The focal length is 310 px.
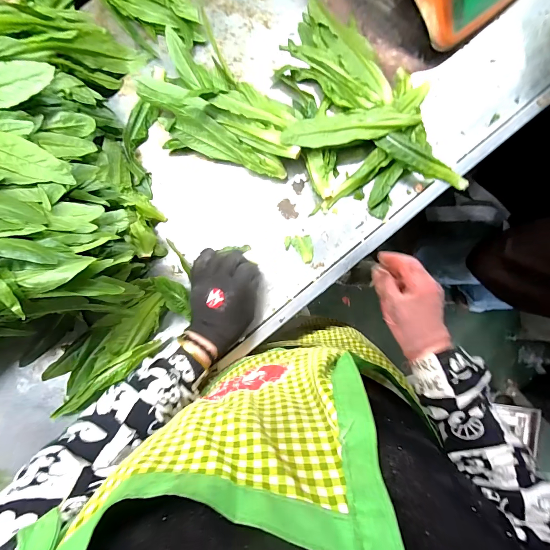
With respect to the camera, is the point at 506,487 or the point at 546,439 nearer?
the point at 506,487

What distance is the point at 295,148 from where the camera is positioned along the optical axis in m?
0.465

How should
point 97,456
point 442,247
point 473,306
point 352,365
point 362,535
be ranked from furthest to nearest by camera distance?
point 473,306 > point 442,247 > point 97,456 > point 352,365 > point 362,535

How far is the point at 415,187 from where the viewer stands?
505mm

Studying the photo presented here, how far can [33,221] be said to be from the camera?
1.105ft

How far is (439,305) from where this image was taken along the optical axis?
38.1 cm

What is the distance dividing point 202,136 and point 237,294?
9.79 inches

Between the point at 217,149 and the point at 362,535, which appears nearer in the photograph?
the point at 362,535

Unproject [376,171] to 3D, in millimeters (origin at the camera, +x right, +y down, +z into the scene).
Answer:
(157, -160, 495)

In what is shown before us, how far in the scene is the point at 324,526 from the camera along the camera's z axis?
0.155 metres

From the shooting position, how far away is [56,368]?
1.562 ft

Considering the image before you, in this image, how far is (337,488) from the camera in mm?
174

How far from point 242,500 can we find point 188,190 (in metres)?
0.453

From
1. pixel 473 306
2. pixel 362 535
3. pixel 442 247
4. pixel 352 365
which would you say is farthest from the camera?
pixel 473 306

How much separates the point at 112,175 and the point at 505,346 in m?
1.504

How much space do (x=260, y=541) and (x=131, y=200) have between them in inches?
17.09

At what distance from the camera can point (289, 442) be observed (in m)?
0.207

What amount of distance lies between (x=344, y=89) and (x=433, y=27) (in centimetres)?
15.4

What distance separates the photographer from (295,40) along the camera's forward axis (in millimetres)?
517

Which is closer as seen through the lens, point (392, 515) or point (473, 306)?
point (392, 515)

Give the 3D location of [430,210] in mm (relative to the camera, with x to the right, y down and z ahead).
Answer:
(703, -292, 1441)

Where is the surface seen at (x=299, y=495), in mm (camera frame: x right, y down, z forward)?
(14, 121, 170)

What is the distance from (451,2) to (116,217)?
0.555 meters
